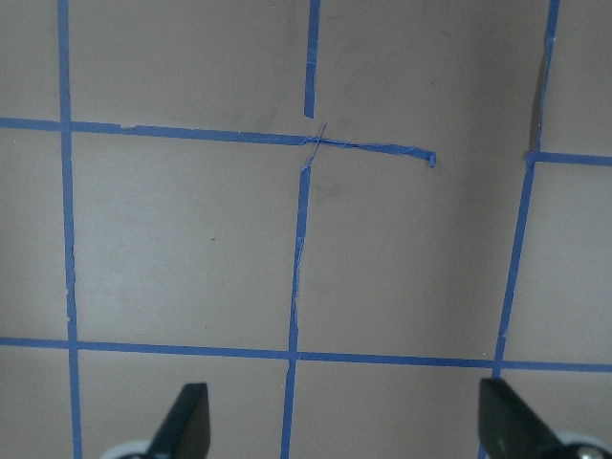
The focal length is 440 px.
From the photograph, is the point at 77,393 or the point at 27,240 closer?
the point at 27,240

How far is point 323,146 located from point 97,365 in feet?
1.153

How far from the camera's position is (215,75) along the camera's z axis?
0.441 m

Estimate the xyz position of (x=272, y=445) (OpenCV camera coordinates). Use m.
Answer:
(-0.042, 0.254, 0.527)

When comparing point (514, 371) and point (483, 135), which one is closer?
point (483, 135)

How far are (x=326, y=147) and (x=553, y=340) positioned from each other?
1.126ft

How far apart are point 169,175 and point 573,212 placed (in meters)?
0.433

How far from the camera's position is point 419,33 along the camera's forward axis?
1.440 feet

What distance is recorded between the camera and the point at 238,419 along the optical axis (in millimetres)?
519

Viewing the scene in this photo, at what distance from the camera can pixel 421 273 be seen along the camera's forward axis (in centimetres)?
49.0

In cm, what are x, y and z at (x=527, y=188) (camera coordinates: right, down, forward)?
(23.5, -4.5, 47.4)

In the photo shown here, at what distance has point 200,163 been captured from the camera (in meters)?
0.458

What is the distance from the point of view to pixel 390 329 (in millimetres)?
502

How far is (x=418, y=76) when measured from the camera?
447 millimetres

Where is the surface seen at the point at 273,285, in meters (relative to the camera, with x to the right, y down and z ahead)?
(-0.037, 0.060, 0.487)

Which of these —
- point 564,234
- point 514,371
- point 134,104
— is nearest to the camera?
point 134,104

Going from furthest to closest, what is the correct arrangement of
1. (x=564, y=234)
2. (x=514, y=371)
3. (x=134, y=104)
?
(x=514, y=371) → (x=564, y=234) → (x=134, y=104)

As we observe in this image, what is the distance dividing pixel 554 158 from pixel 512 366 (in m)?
0.241

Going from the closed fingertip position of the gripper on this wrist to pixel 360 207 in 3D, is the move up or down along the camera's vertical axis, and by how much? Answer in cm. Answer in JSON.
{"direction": "up", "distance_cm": 8.3}

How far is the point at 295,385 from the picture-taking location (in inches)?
20.17

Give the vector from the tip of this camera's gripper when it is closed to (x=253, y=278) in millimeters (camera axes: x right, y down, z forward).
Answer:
(-70, -6, 325)

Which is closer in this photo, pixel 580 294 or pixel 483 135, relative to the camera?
pixel 483 135

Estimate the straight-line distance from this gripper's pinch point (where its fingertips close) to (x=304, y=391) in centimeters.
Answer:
37.6

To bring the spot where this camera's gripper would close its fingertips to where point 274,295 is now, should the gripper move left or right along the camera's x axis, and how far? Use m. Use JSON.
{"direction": "left", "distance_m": 0.048}

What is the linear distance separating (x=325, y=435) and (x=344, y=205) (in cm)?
27.6

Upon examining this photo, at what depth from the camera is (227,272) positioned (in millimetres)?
483

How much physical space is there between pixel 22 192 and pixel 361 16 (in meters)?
0.389
